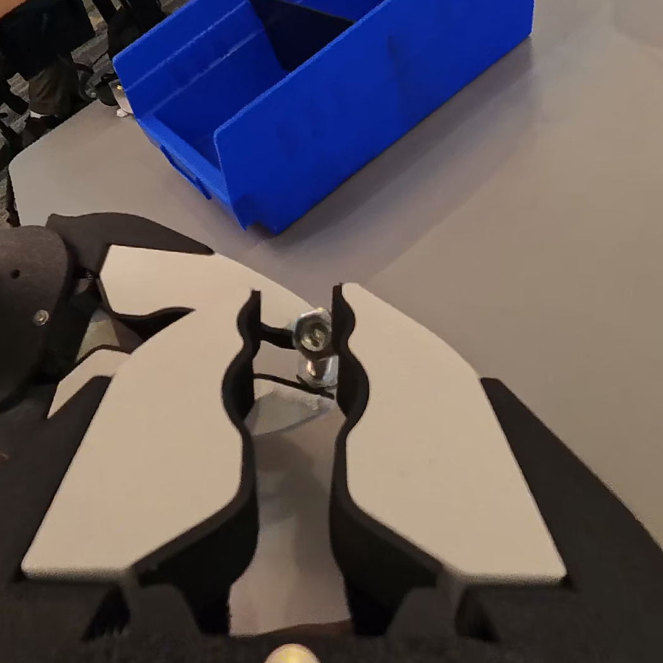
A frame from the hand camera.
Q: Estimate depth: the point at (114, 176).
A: 521 millimeters
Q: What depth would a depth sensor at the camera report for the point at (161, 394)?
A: 88 millimeters
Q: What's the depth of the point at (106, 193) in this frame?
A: 506 millimeters
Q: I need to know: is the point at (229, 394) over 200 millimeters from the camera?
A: no
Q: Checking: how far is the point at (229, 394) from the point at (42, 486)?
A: 33 millimeters
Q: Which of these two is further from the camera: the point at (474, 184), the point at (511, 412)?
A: the point at (474, 184)
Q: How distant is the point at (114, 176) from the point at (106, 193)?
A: 27 millimeters
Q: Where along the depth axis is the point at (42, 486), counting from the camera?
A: 70 millimeters
